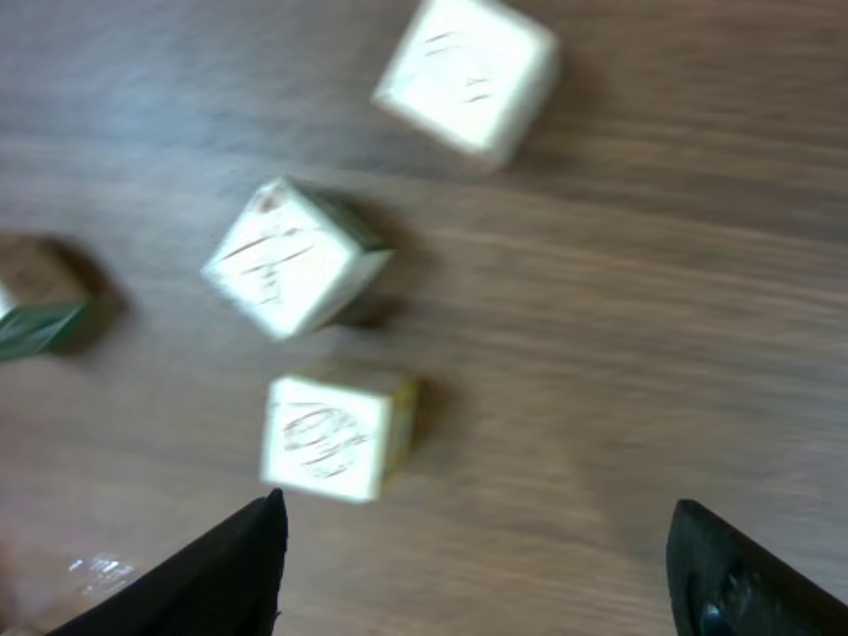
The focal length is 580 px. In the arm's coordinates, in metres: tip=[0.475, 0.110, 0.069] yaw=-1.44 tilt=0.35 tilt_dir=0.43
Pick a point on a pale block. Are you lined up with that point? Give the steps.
Pale block: at (472, 71)
Going straight down, the gripper lands at: (505, 408)
Error right in the image ≈ -0.006 m
Error up in the image ≈ 0.087 m
Image right, in the arm's axes = (cos(yaw), sin(yaw)) = (cos(-1.44), sin(-1.44)) = (0.130, -0.991)
Image up, in the arm's axes = (-sin(yaw), cos(yaw)) = (0.991, 0.130)
Move = error right × image right + error up × image up = -0.006 × (0.130, -0.991) + 0.087 × (0.991, 0.130) = (0.085, 0.017) m
Target = tip + move = (0.475, 0.110) + (0.085, 0.017) = (0.560, 0.127) m
Distance to move = √(0.085² + 0.017²) = 0.087 m
Lined up (within 0.02 m)? 0.087 ≥ 0.02, so no
